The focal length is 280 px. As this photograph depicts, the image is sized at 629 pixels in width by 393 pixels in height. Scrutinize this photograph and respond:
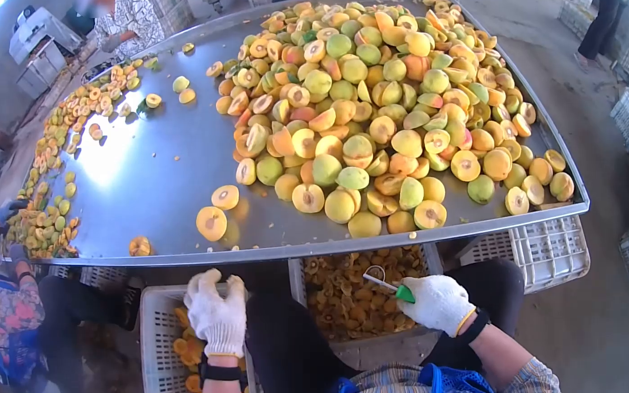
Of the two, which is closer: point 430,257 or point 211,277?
point 211,277

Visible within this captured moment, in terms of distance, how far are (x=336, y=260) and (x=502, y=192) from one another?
1.507 feet

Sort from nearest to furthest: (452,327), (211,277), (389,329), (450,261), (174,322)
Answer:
(452,327), (211,277), (389,329), (174,322), (450,261)

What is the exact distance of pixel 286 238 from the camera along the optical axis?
0.55 meters

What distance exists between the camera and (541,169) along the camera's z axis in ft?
1.60

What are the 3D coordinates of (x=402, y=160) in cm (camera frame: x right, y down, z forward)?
(17.6, -7.3, 53.3)

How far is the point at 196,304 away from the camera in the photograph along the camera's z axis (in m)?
0.38

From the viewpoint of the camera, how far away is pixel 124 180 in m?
0.73

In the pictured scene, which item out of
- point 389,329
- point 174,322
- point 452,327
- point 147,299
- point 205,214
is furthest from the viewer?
point 174,322

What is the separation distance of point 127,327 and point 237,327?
80.7cm

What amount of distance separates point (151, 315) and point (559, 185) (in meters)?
1.14

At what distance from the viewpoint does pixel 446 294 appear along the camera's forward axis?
0.37m

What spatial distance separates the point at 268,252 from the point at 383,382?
0.30 metres

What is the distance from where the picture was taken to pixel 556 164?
1.578ft

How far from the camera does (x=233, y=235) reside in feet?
1.92

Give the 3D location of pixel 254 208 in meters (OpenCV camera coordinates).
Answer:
(-0.132, 0.026, 0.601)

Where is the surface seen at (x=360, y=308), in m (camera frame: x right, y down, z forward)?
(0.111, 0.269, 0.626)

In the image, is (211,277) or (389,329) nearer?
(211,277)

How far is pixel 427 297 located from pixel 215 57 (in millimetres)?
1037

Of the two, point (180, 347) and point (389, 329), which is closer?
point (389, 329)

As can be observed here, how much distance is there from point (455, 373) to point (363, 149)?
18.00 inches

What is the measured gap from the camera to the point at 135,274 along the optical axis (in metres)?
0.94

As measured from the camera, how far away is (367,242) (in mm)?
470
